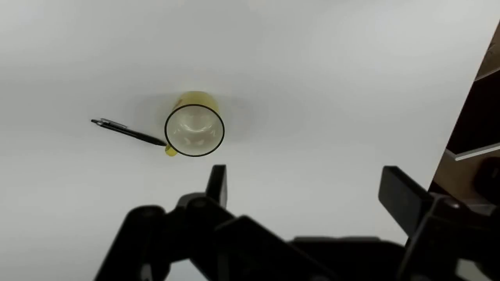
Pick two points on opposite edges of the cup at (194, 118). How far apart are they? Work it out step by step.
Real size ≈ 11.6 cm
Edges: (194, 91), (194, 156)
Size in pixels = 156 - 91 = 65 px
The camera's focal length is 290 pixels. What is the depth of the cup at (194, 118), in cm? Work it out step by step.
Distance = focal length × real size / size in pixels = 290 × 11.6 / 65 = 51.8 cm
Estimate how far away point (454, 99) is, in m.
0.616
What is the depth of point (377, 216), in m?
0.756
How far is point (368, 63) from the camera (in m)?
0.551
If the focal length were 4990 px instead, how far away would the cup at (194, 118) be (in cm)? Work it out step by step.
Distance = focal length × real size / size in pixels = 4990 × 11.6 / 65 = 890.5 cm
